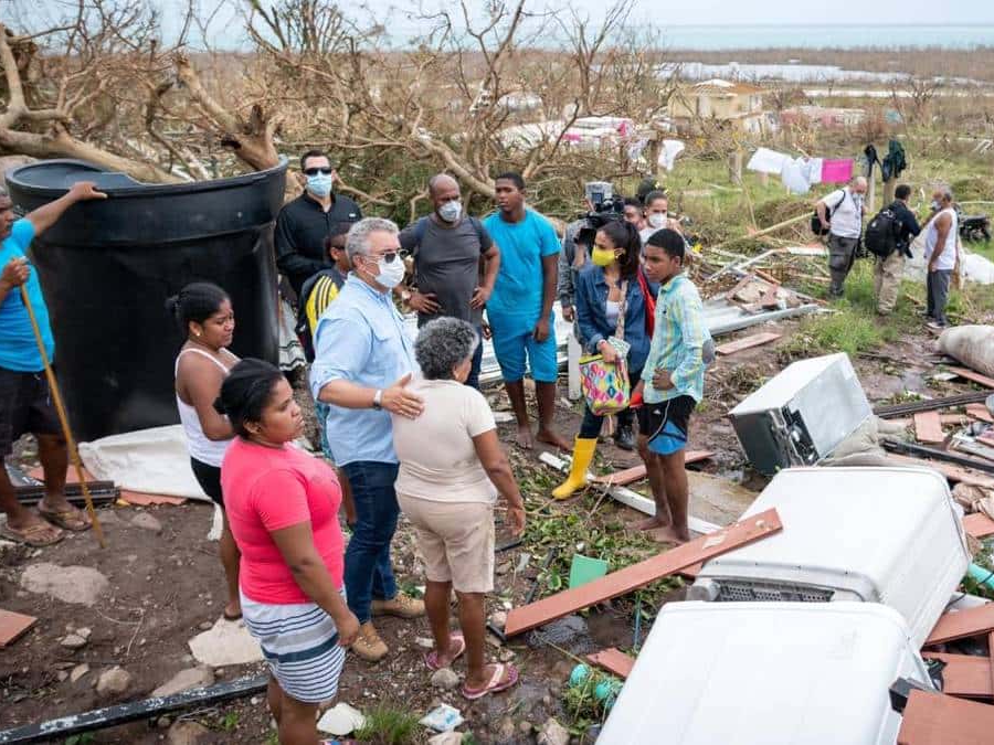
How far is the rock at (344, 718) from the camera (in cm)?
339.1
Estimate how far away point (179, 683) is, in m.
3.546
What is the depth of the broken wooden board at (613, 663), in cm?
373.6
